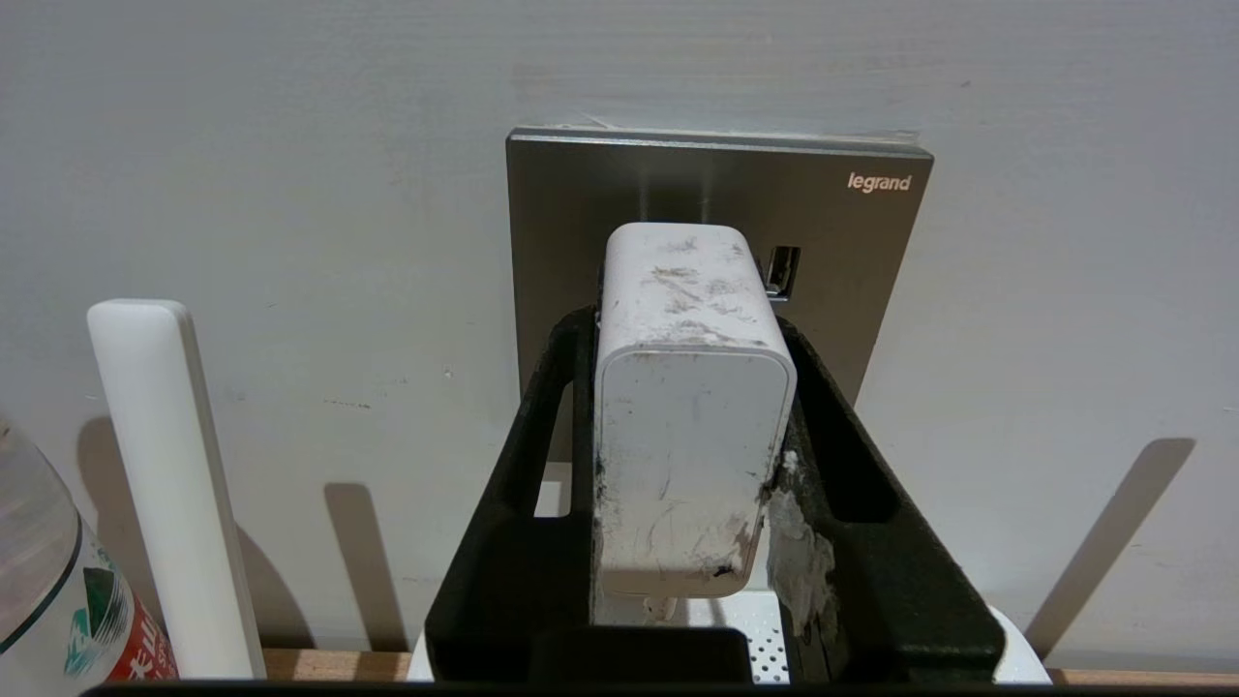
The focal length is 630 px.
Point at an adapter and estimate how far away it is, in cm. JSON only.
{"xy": [692, 408], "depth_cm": 9.9}
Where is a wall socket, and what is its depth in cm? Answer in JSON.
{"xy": [852, 233], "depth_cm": 13.6}
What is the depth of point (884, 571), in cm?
7.2
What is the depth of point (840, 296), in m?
0.144
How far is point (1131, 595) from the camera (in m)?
0.220
